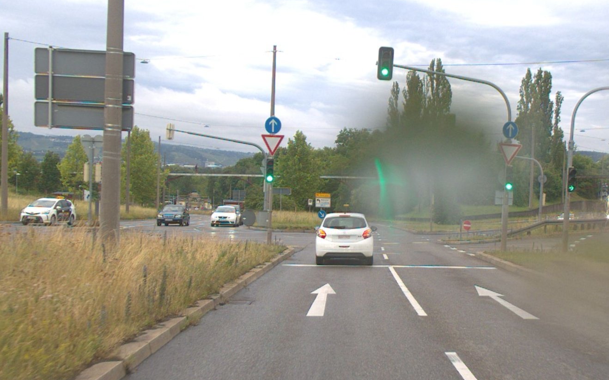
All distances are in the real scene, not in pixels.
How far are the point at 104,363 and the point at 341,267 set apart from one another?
13653mm

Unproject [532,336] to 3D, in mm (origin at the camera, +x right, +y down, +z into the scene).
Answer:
(2881, 1770, 9246)

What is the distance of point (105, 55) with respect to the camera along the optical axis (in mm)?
15695

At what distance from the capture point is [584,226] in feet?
162

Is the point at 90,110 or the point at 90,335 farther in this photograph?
the point at 90,110

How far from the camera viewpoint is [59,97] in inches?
619

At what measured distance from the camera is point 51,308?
301 inches

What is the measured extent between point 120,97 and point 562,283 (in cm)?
975

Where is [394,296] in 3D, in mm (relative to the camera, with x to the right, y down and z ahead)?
(1670, 1883, 13760)

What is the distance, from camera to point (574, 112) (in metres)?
25.7

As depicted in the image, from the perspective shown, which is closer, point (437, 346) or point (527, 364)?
point (527, 364)

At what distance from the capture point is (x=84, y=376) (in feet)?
20.8

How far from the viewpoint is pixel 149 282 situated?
1023cm

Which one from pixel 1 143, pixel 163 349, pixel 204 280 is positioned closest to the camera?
pixel 163 349

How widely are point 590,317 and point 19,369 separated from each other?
8.35 metres

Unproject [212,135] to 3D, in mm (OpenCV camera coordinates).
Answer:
(-5904, -3333, 49005)

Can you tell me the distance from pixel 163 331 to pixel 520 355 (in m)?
4.11

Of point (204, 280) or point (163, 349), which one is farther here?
point (204, 280)

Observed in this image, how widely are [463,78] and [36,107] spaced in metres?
15.0

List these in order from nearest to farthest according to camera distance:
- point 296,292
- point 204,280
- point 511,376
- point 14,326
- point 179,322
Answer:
point 14,326 < point 511,376 < point 179,322 < point 204,280 < point 296,292

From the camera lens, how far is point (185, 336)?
9.30m

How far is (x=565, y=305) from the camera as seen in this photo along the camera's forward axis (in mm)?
12546

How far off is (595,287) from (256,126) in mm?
15544
